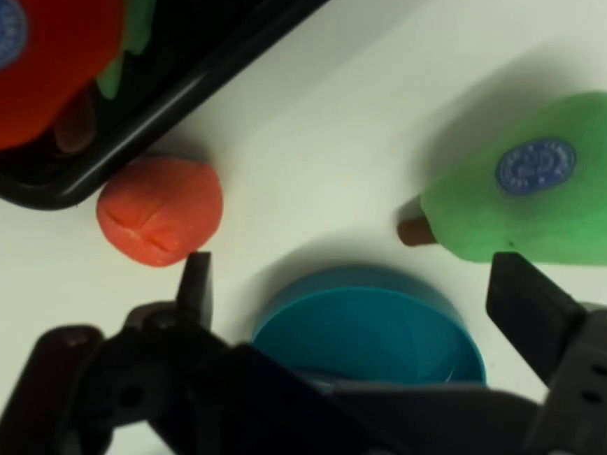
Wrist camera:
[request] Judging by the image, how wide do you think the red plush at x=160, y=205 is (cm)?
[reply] 5.1 centimeters
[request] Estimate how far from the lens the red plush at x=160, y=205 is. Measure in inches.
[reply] 7.9 inches
